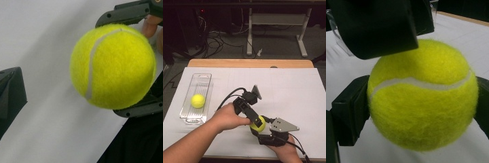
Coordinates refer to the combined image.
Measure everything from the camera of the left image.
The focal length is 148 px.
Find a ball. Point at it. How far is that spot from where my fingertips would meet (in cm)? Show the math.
Where the fingertips would meet: at (98, 75), depth ~ 10.8 cm
Ball: at (113, 66), depth ~ 8.8 cm
Ahead = object depth - fingertip depth = 8.8 - 10.8 = -2.0 cm
Right of the fingertips ~ 0.8 cm
Down from the fingertips ~ -0.4 cm
Total distance = sqrt(ahead**2 + right**2 + down**2) = sqrt((-2.0)**2 + 0.8**2 + (-0.4)**2) = 2.2 cm
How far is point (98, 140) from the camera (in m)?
0.219
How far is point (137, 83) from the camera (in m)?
0.090
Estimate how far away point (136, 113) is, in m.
0.124
